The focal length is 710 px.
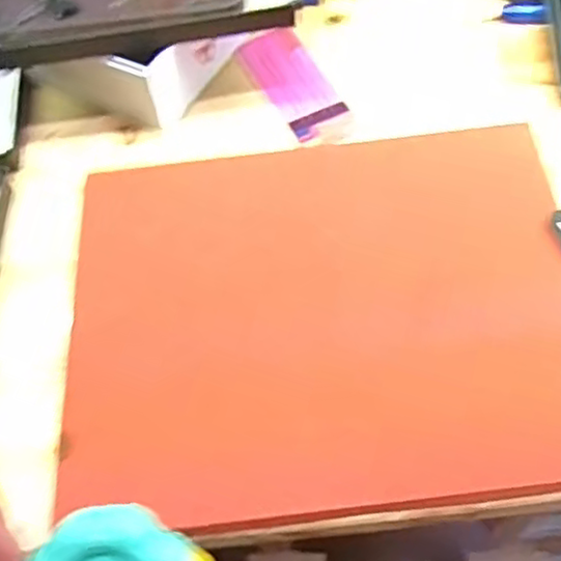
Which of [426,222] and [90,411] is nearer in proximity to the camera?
[90,411]

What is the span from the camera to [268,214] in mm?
368

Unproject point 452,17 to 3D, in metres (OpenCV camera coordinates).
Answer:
(0.108, -0.166, 0.441)

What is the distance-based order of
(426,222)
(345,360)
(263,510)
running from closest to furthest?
(263,510) < (345,360) < (426,222)

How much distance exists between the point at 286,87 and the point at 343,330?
0.17 meters

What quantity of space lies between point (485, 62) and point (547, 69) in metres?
0.04

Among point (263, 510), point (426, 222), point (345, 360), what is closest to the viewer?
point (263, 510)

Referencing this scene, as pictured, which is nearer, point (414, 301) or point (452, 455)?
point (452, 455)

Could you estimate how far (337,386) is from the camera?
0.32 metres

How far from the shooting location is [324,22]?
1.484 feet

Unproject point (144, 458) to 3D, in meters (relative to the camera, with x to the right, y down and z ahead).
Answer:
(-0.057, 0.075, 0.306)

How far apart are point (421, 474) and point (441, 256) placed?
106 millimetres

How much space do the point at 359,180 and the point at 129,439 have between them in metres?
0.18

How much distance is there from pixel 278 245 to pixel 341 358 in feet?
0.22

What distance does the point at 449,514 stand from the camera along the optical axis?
295 mm

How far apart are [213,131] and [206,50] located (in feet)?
0.16

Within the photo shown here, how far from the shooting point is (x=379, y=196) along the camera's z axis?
369 millimetres

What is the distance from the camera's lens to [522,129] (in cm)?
38.5

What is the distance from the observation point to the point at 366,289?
1.110ft

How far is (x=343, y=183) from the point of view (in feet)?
1.24

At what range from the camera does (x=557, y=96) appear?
1.298 feet

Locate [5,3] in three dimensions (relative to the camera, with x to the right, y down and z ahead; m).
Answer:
(-0.149, -0.150, 0.390)
